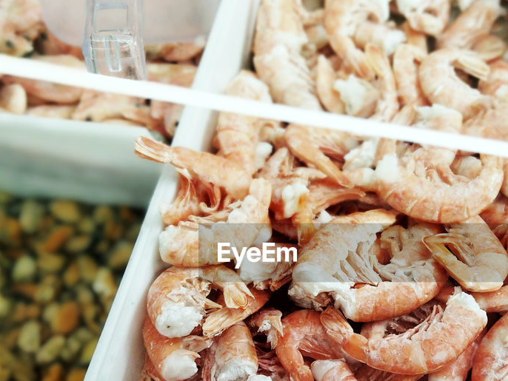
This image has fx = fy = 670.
Jaw opening for the cooked shrimp at pixel (x=415, y=339)?
A: 0.6 in
B: 0.2 in
C: 0.3 in
D: 1.2 in
-> D
